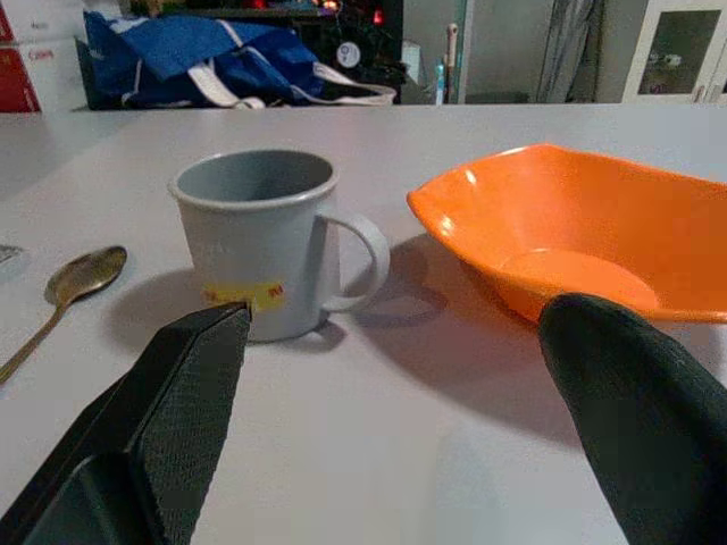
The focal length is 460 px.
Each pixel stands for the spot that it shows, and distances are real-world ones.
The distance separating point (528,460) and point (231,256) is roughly 0.152 meters.
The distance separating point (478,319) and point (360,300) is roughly 0.070 meters.
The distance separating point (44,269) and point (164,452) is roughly 0.304 meters.
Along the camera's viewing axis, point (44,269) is 0.303 meters out.
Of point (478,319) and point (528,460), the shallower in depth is point (528,460).
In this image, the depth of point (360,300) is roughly 0.231 meters.
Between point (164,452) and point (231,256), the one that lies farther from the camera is point (231,256).
